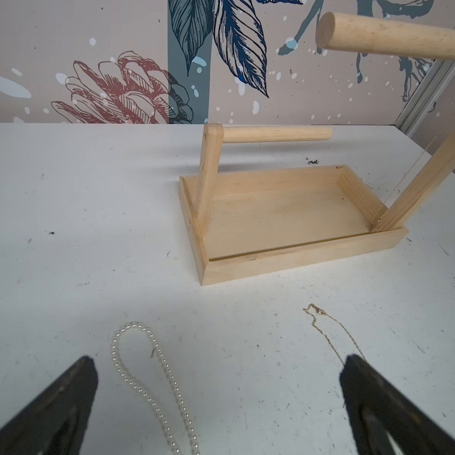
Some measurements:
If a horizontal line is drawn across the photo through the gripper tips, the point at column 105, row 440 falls below it.
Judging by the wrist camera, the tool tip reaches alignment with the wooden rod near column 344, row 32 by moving up.
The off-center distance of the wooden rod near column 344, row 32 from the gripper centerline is 7.7 cm right.
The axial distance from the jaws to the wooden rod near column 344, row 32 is 12.5 cm.
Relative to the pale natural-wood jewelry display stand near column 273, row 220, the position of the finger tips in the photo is lower.
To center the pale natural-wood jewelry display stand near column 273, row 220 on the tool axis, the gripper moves 8.5 cm right and 8.5 cm down.
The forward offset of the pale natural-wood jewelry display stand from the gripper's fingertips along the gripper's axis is 28.5 cm.
